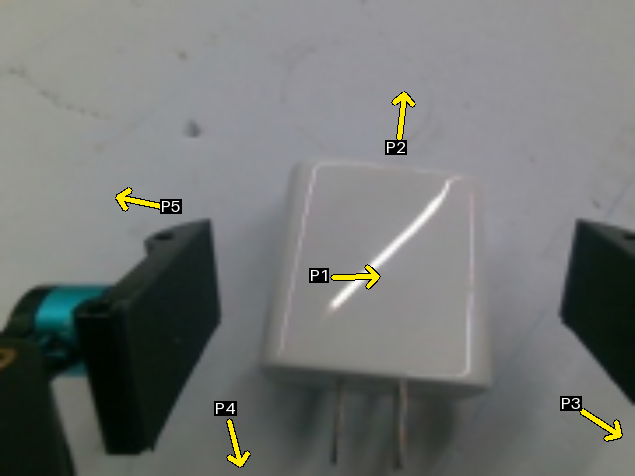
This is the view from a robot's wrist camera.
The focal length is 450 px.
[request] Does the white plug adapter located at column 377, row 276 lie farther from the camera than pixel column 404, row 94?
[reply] Nope.
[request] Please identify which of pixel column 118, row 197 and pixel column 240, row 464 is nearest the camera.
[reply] Pixel column 240, row 464 sits closer.
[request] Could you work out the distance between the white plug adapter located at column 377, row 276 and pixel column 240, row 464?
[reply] Around 52 millimetres, point to point.
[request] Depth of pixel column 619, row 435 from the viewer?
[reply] Maybe 102 millimetres.
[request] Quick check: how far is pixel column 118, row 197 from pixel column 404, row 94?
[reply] It comes to 95 millimetres.
